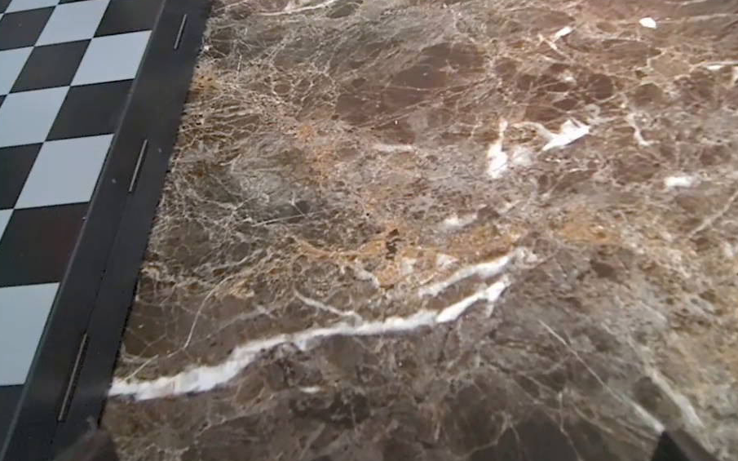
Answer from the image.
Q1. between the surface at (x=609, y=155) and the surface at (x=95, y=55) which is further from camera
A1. the surface at (x=95, y=55)

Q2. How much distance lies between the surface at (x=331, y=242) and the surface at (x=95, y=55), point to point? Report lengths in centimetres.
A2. roughly 12.6 cm

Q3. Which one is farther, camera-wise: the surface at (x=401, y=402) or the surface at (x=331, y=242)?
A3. the surface at (x=331, y=242)

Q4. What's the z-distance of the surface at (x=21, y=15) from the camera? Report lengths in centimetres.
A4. roughly 25.1 cm

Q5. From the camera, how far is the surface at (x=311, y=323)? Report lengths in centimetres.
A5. roughly 18.4 cm

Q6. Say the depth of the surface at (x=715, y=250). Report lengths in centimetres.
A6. roughly 17.1 cm

